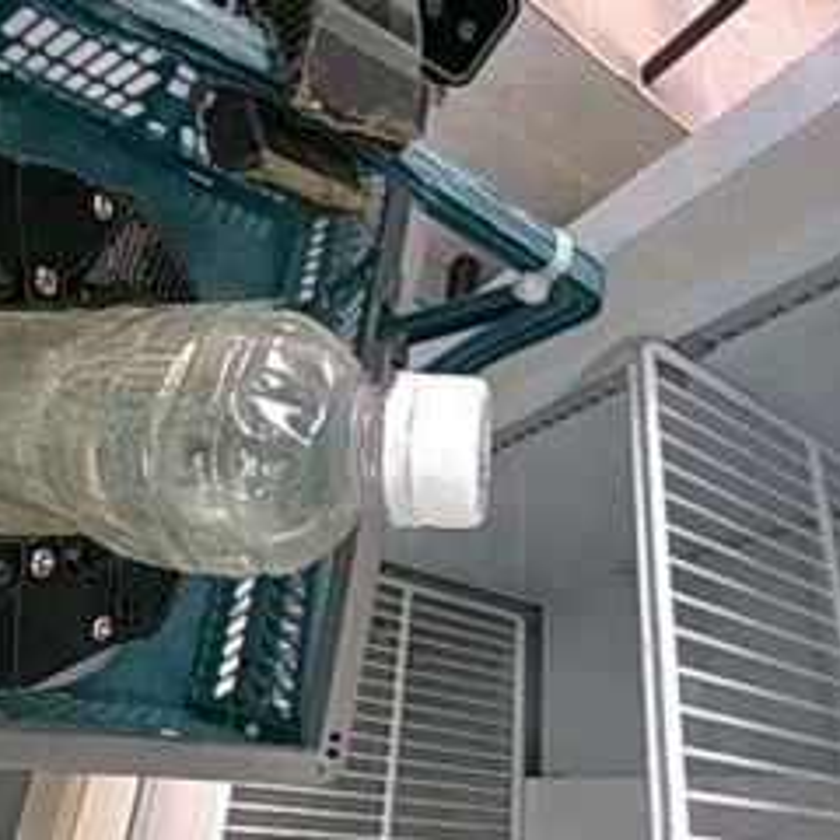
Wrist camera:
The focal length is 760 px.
the cap z-depth: 13.8 cm
the cap width estimate: 2.1 cm
